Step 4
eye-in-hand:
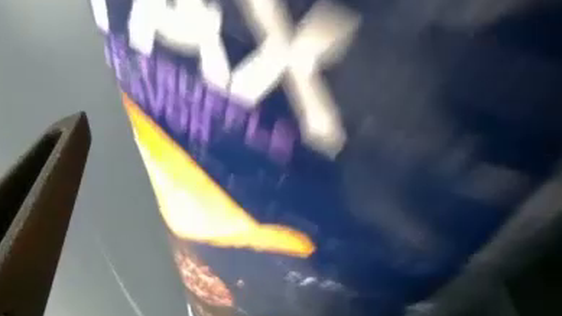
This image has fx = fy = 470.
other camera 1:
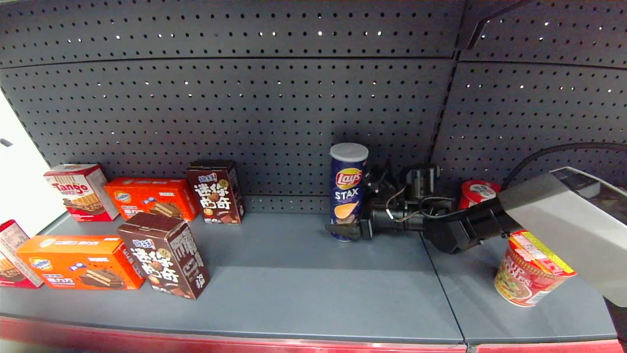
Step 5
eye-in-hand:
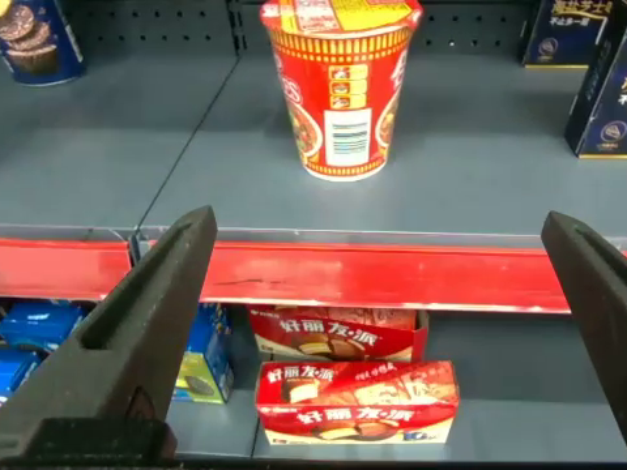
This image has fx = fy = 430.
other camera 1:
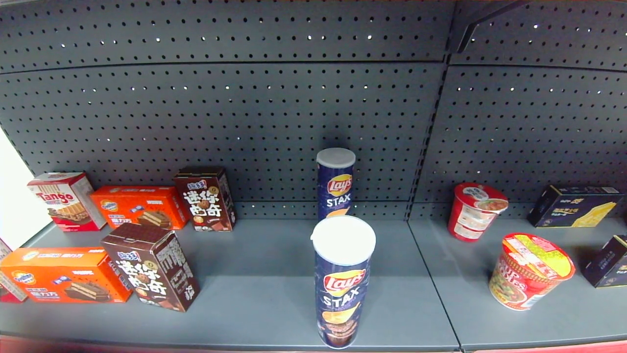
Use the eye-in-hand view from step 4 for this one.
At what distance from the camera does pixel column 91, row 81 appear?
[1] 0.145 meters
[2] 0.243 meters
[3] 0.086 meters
2
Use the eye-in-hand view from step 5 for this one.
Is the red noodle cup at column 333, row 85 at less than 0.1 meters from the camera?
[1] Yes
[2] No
2
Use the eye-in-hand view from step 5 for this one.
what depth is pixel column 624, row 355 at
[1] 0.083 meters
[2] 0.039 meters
1
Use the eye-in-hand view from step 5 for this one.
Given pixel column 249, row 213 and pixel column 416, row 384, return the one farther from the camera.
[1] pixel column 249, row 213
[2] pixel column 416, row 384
2
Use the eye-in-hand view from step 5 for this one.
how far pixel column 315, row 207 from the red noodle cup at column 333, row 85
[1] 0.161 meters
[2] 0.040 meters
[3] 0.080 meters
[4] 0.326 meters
3
